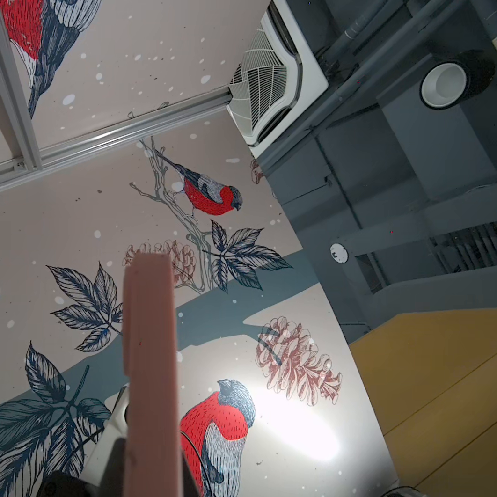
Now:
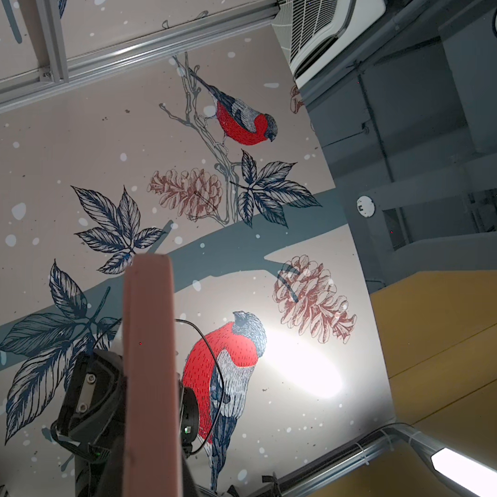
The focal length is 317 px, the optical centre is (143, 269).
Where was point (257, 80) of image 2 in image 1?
[218, 157]
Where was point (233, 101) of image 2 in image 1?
[198, 176]
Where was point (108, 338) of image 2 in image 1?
[89, 421]
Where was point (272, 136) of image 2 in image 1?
[238, 205]
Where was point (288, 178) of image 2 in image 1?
[257, 243]
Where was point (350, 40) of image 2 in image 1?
[303, 110]
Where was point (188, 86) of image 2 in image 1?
[155, 165]
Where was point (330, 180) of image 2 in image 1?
[296, 242]
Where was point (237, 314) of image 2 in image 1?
[222, 383]
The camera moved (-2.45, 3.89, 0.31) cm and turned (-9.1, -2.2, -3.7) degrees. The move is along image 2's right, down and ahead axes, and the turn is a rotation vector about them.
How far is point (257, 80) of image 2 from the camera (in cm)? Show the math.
Same point in image 1: (218, 157)
Lens distortion: small, but non-square pixels can throw off triangulation
Estimated depth ≈ 74.5 cm
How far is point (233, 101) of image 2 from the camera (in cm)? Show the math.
Same point in image 1: (198, 176)
Lens distortion: small, but non-square pixels can throw off triangulation
Estimated depth ≈ 73.6 cm
